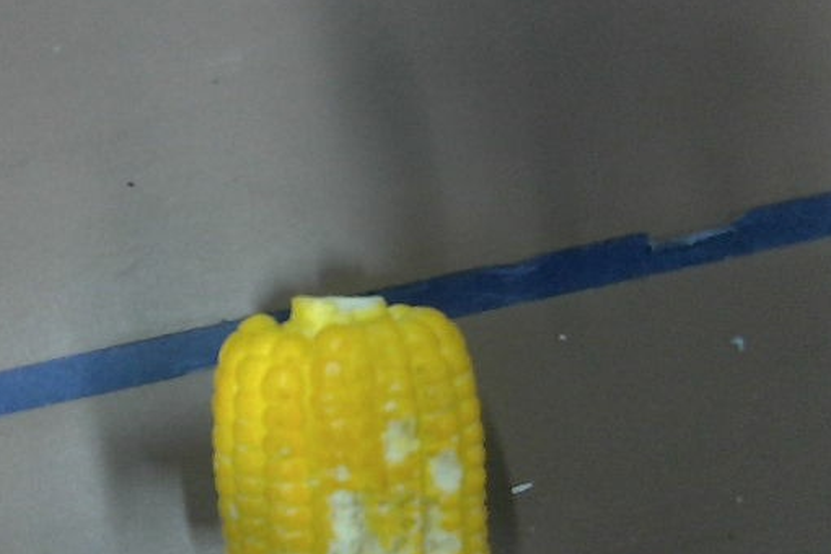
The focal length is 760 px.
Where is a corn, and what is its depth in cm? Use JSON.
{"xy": [349, 458], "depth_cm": 12.3}
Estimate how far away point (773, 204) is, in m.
0.17
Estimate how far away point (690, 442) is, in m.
0.17
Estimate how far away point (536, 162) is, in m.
0.17
